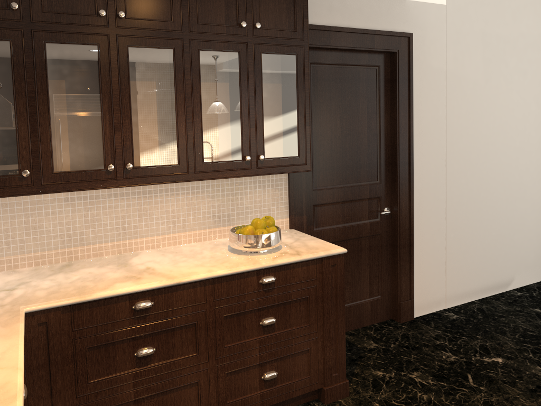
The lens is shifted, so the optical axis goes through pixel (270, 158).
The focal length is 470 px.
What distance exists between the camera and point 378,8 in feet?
11.6

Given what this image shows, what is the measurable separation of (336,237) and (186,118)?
63.4 inches

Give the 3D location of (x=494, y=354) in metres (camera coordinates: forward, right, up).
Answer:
(3.25, 1.56, -1.37)

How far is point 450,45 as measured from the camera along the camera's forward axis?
12.8 ft

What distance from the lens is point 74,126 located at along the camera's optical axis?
2325 millimetres

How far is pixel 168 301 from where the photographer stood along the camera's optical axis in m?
2.28

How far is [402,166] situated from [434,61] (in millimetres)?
919

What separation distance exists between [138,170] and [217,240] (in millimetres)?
784

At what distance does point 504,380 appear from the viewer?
9.63 ft

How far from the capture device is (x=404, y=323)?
3.79 m

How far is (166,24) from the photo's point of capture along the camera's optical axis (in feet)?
8.22

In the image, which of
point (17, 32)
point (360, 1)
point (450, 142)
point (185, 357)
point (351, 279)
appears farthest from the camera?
point (450, 142)

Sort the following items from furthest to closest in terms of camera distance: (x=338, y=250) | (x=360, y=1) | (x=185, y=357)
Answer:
(x=360, y=1) > (x=338, y=250) > (x=185, y=357)

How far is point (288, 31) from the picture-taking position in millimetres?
2851

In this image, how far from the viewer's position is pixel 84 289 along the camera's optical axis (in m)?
2.16

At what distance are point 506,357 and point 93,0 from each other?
3430 mm

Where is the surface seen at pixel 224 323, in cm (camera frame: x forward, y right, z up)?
(244, -24, -86)

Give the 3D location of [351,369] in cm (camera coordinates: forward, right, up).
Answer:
(312, 54, -141)

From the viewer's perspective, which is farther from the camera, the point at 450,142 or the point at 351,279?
the point at 450,142

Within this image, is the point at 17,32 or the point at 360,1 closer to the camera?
the point at 17,32

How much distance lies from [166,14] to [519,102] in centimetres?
345

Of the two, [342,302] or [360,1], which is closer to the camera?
[342,302]

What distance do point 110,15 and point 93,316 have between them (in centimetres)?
147
